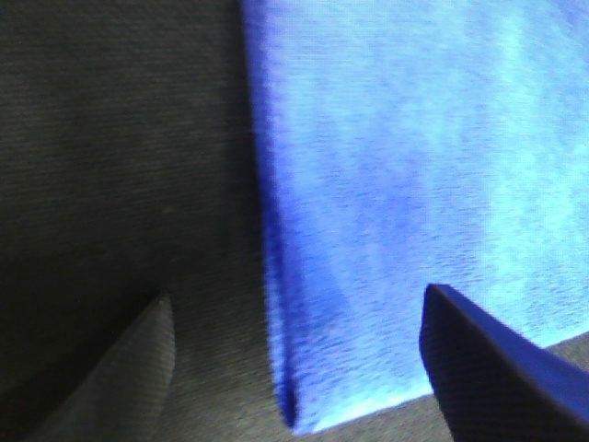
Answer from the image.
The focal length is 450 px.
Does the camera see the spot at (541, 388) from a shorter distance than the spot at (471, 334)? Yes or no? yes
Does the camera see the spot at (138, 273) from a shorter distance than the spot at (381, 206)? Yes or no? yes
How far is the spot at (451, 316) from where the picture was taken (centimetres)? 10.1 cm
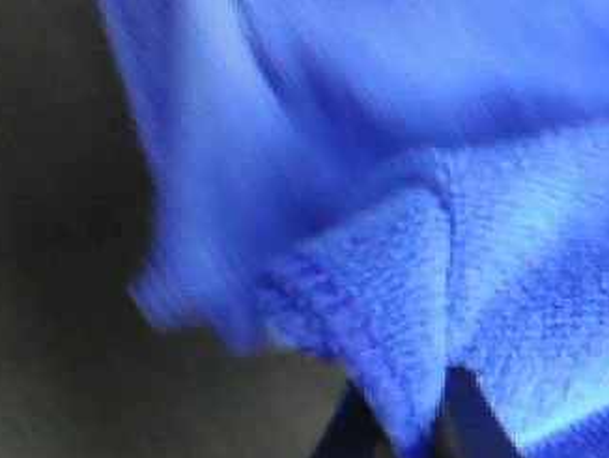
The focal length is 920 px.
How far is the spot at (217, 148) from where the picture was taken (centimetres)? 17.2 cm
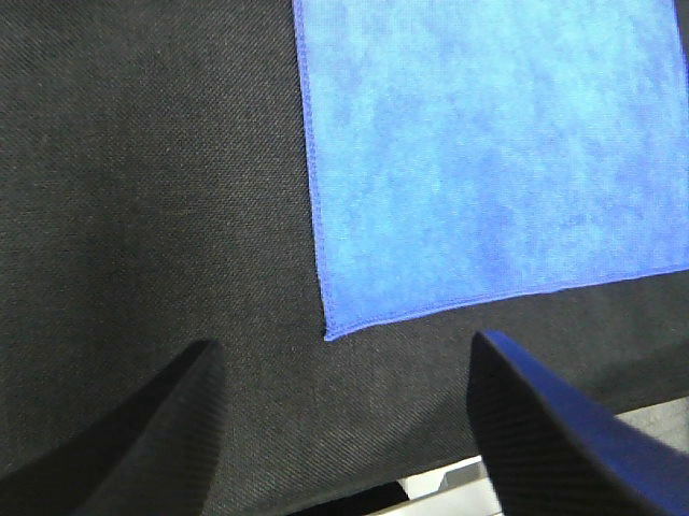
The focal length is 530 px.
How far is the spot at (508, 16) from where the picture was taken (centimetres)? 35.9 cm
